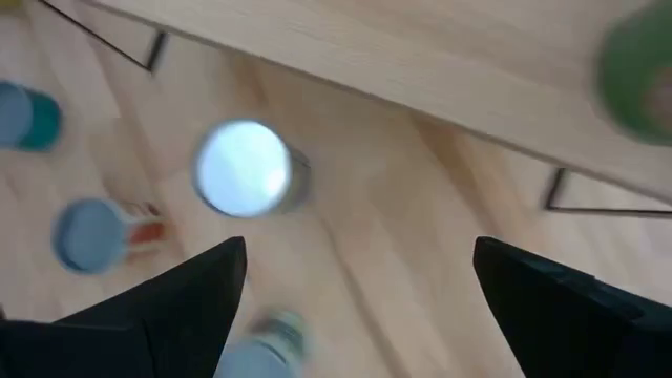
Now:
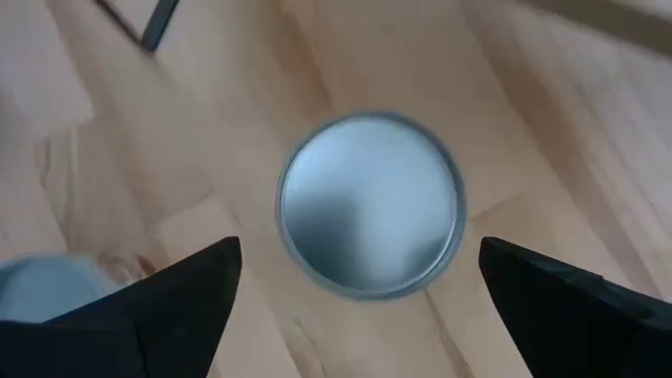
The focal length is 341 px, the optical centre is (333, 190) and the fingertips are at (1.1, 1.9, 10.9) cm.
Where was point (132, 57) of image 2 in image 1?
[141, 77]
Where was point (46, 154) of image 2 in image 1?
[92, 137]
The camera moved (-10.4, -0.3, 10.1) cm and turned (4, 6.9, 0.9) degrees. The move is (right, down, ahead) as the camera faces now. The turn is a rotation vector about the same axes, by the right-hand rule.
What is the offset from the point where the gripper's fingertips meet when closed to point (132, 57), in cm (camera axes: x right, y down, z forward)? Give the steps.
Match in image 1: (141, 77)
Lens distortion: small
Corrected for the turn = (141, 77) rotated by (-4, -6.9, -0.9) degrees = (86, 99)
Shift in x = 86 − 132 = -46 px
Pixels from centre = 86 − 333 = -247 px
Depth = (focal length × move right − pixels from centre × move ahead) / shift = (341 × (-10.4) − (-247) × 10.1) / (-46) = (-3546.4 − (-2494.7)) / (-46) = -1051.7 / (-46) = 22.9 cm
Right of the camera ≈ -13.6 cm
Down from the camera ≈ -9.1 cm
From the fingertips = (right, down, depth) − fingertips = (-13.6, -9.1, 22.9) − (1.1, 1.9, 10.9) = (-14.7, -11.0, 12.0) cm
Between the fingers? no
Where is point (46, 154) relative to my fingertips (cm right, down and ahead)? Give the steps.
Match in image 1: (92, 137)
Lens distortion: small, but the parallax is too slight for a reliable depth
Estimated depth ≈ 21.1 cm
Right of the camera ≈ -18.0 cm
Down from the camera ≈ -2.3 cm
From the fingertips = (right, down, depth) − fingertips = (-18.0, -2.3, 21.1) − (1.1, 1.9, 10.9) = (-19.1, -4.2, 10.2) cm
Between the fingers? no
